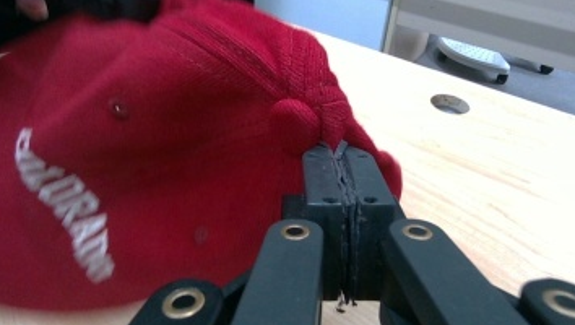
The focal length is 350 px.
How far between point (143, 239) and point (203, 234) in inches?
1.17

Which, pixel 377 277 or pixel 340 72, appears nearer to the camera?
pixel 377 277

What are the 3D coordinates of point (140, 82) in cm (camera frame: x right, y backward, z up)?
(-5.9, -14.3, 3.2)

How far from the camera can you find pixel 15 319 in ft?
0.747

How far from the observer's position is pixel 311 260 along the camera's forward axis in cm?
6.3

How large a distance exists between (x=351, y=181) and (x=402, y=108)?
369 millimetres

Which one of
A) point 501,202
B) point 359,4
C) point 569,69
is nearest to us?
point 501,202

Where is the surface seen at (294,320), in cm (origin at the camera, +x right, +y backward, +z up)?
(0.1, -5.1, -2.2)

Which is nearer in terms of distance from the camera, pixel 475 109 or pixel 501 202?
pixel 501 202

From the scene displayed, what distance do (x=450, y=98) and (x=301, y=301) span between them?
46.8 cm

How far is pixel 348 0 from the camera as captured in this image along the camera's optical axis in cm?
145.9

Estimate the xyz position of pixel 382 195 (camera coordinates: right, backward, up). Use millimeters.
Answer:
(23, -84, -8)

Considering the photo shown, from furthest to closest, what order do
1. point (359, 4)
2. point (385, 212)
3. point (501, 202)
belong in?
point (359, 4), point (501, 202), point (385, 212)

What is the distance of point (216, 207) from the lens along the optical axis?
16.4cm

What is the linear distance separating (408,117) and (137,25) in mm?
328

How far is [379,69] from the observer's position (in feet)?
1.695

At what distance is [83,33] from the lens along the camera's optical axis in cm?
17.2

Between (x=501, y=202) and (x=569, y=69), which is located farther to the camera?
(x=569, y=69)

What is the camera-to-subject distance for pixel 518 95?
1575 mm

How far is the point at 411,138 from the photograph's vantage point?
0.385 metres

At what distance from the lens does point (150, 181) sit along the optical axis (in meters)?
0.166

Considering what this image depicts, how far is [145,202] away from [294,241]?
121mm
